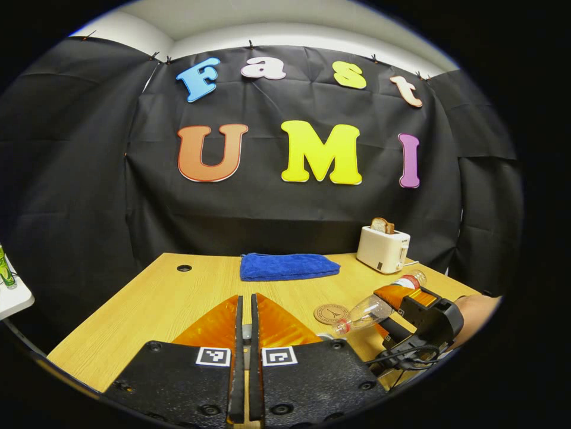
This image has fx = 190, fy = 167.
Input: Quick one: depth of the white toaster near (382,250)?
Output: ~0.623 m
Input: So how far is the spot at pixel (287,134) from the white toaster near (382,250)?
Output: ~0.626 m
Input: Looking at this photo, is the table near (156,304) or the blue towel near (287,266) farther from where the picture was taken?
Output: the blue towel
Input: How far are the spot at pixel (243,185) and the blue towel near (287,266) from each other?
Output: ~0.383 m
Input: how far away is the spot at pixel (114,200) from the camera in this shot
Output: ~0.549 m
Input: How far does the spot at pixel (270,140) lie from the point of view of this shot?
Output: ~0.732 m
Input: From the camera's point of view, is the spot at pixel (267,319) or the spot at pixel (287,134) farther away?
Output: the spot at pixel (287,134)
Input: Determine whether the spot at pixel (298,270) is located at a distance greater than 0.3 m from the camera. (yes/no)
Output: yes
